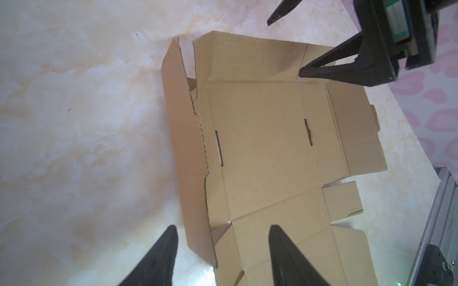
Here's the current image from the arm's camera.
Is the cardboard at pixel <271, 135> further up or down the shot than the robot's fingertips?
up
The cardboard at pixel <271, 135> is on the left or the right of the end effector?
right
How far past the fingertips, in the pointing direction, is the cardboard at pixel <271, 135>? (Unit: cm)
approximately 13.5 cm
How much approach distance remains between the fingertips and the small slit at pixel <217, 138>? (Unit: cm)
approximately 10.7 cm
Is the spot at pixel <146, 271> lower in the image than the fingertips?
yes
